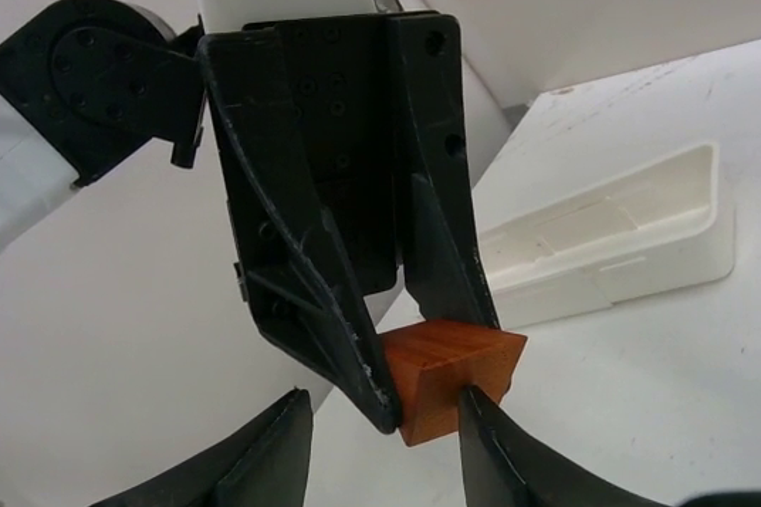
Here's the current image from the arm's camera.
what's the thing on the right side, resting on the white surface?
It's an empty white plastic tray.
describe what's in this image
A black robot gripper holds a reddish-orange block above a white surface, with another pair of black gripper fingers reaching in from the bottom edge.
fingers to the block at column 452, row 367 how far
The block at column 452, row 367 sits 2 cm from the gripper's fingertips.
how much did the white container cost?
Can't tell from the photo.
